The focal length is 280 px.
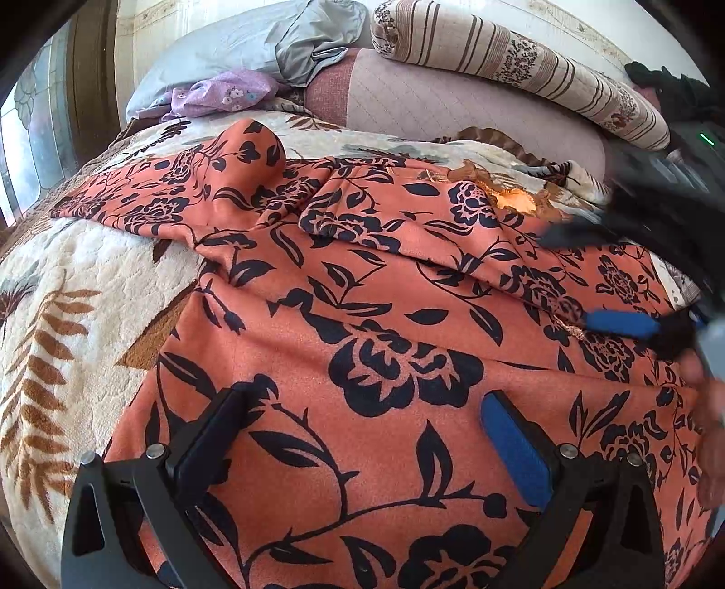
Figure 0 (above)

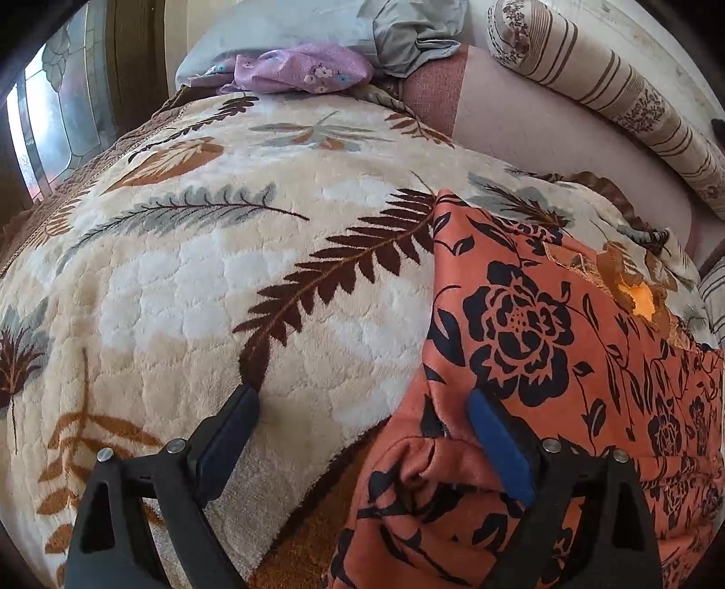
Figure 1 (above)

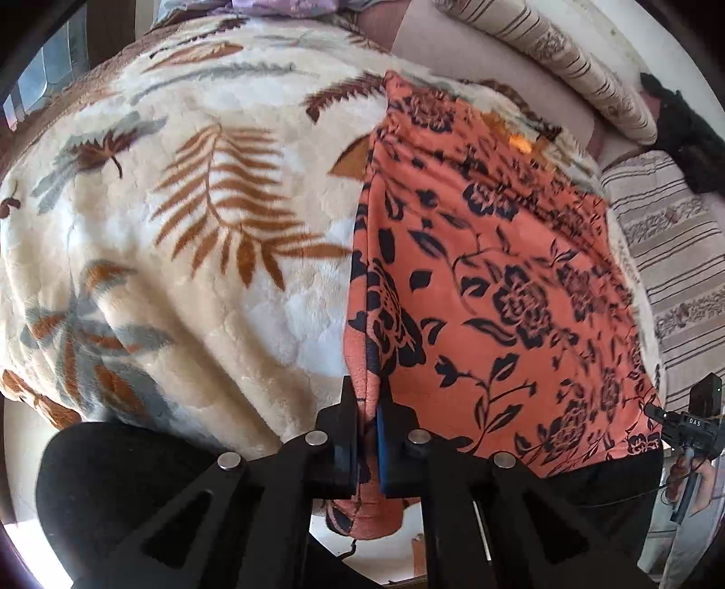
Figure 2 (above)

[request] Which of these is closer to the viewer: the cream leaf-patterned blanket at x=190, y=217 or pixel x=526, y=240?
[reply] The cream leaf-patterned blanket at x=190, y=217 sits closer.
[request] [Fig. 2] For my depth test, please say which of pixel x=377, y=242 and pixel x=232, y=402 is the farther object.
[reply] Pixel x=377, y=242, I'd say.
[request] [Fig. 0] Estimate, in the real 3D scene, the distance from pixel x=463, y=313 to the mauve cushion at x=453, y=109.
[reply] It comes to 0.484 m.
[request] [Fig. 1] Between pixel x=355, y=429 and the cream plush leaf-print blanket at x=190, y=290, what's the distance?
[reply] Roughly 0.115 m in a straight line.
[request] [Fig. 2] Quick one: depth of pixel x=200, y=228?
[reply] Somewhere near 0.137 m.
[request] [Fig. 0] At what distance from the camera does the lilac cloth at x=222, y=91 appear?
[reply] 0.341 m, roughly.
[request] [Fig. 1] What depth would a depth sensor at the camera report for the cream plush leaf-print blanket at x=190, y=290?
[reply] Estimated at 0.136 m.
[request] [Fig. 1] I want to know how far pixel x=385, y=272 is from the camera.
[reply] It's 0.162 m away.
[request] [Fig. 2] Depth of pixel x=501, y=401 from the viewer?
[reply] The camera is 0.166 m from pixel x=501, y=401.
